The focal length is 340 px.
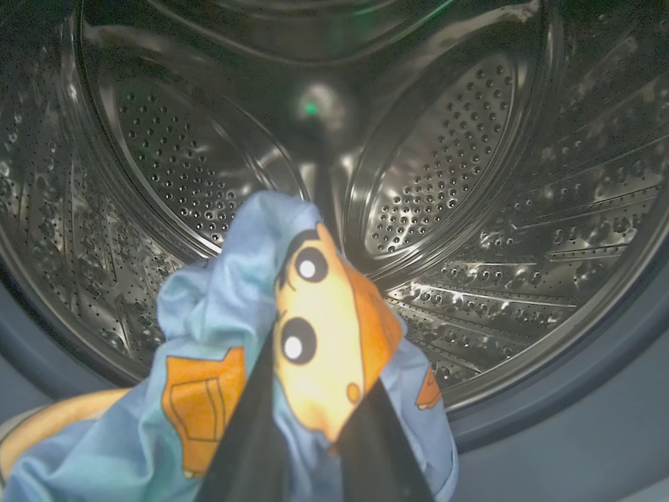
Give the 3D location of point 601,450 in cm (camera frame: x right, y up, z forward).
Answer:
(12.6, -9.4, 16.5)

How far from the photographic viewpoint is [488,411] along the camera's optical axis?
0.217 meters

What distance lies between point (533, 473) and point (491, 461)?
22 mm

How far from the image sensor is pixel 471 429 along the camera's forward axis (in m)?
0.217

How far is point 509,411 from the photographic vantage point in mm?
208

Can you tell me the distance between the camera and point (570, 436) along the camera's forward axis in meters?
0.179

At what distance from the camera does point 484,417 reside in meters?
0.216

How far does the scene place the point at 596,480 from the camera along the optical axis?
16.2cm

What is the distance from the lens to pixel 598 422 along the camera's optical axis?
0.564ft

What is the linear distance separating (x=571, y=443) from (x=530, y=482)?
2.9 centimetres

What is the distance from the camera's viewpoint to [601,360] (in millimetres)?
182

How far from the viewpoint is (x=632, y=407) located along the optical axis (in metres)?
0.162

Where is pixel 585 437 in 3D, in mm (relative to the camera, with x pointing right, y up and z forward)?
(124, -92, 173)

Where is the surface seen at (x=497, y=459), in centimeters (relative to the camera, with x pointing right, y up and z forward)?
(9.1, -11.7, 19.7)
